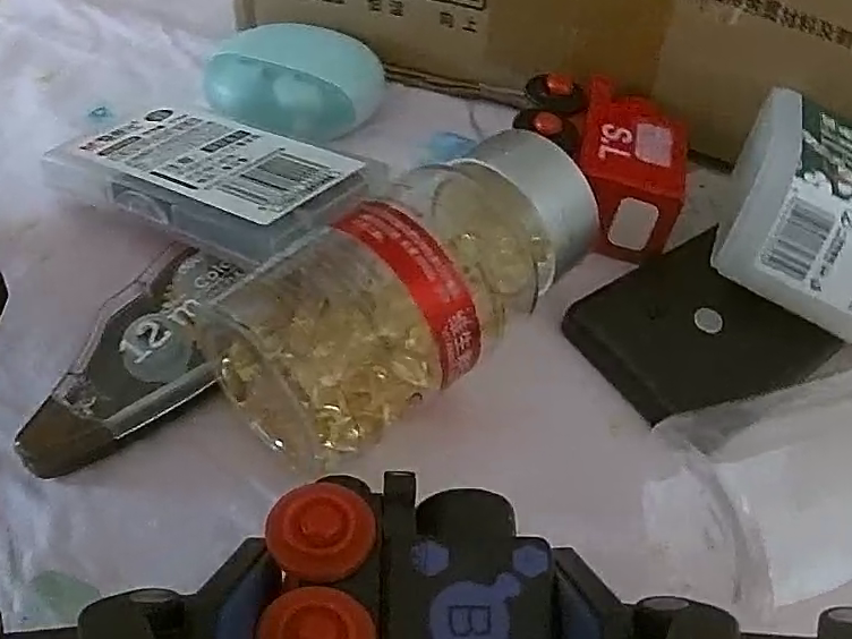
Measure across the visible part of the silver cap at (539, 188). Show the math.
True span ≈ 3.7 cm
Edge pixels: (494, 133), (589, 250)
Span in the image = √((589 - 494)² + (250 - 133)²) = 151 px
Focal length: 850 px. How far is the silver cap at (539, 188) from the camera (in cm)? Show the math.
Depth = focal length · true span / span in the image = 850 · 3.7 / 151 = 20.8 cm
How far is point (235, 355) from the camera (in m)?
0.172
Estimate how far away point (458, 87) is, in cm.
27.2
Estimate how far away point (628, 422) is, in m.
0.200
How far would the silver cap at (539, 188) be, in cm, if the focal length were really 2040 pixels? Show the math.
Depth = focal length · true span / span in the image = 2040 · 3.7 / 151 = 50.0 cm
